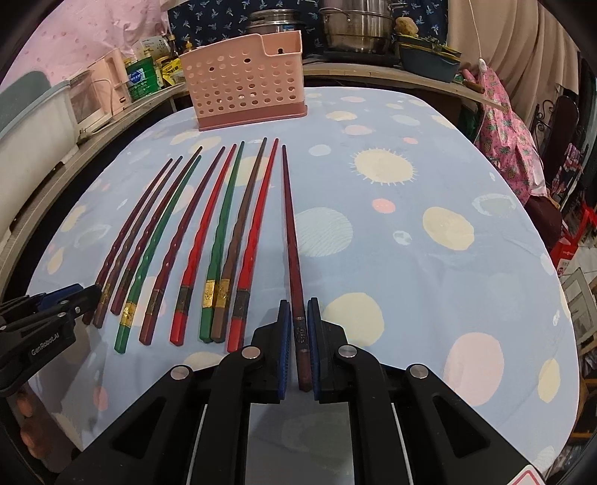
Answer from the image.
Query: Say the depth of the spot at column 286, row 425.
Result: around 0.090 m
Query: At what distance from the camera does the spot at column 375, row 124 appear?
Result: around 0.276 m
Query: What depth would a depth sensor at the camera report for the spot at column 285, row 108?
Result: around 0.302 m
